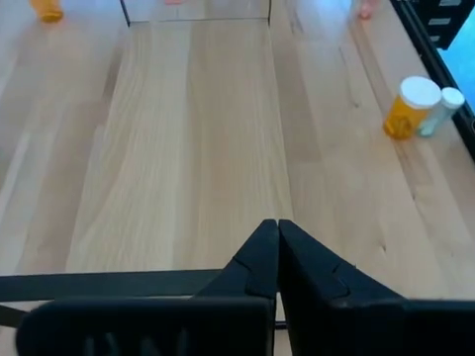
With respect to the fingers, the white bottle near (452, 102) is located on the right.
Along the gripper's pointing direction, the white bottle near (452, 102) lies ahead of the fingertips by 27.1 cm.
